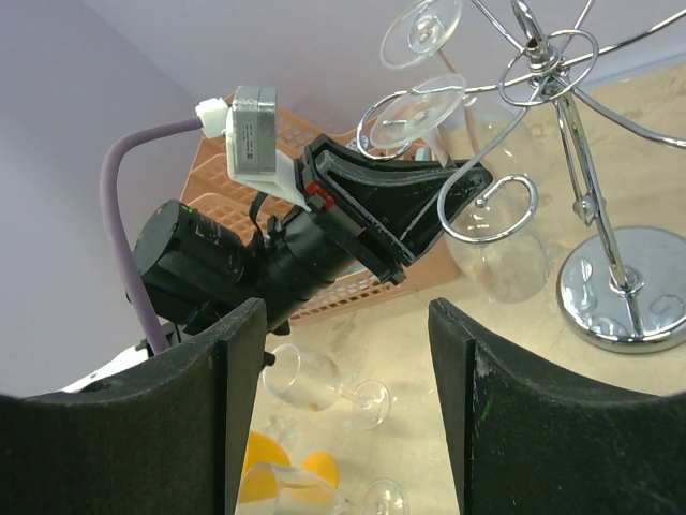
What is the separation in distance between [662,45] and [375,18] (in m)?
0.401

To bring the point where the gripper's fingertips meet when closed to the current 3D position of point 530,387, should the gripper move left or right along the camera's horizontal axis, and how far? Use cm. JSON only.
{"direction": "right", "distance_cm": 3.2}

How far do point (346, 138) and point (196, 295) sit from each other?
1.940 feet

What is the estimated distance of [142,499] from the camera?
6.7 centimetres

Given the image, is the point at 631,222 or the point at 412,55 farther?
the point at 631,222

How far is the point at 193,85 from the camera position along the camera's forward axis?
848 millimetres

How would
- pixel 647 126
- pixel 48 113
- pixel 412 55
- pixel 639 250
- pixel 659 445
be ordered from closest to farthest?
pixel 659 445 → pixel 412 55 → pixel 639 250 → pixel 647 126 → pixel 48 113

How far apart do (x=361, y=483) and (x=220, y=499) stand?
51.0 cm

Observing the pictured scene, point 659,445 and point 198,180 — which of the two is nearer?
point 659,445

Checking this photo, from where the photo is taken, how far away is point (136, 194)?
0.774m

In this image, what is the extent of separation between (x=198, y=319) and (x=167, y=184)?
62.4cm

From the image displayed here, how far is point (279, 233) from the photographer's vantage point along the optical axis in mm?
297

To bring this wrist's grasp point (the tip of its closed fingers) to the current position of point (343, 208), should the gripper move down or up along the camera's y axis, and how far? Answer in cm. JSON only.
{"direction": "up", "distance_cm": 5.0}

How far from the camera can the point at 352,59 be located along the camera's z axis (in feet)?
2.320

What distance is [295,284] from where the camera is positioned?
301mm

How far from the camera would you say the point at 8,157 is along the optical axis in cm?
62.9

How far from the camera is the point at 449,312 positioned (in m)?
0.126

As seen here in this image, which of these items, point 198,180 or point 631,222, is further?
point 198,180

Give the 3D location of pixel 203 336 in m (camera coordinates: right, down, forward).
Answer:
(-0.037, 0.019, 0.107)

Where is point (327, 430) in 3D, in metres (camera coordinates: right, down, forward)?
(-0.034, 0.248, 0.622)

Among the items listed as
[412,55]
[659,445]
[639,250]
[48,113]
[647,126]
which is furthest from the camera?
[48,113]

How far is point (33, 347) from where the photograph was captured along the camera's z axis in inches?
24.84

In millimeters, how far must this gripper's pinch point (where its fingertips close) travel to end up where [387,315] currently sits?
510

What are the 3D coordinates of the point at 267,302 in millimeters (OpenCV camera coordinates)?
(-60, 28, 305)

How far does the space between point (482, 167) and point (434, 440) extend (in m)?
0.362

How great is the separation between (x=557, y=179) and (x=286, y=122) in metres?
0.472

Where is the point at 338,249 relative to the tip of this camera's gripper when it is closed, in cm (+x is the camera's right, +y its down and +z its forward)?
(-0.7, -2.5, 13.8)
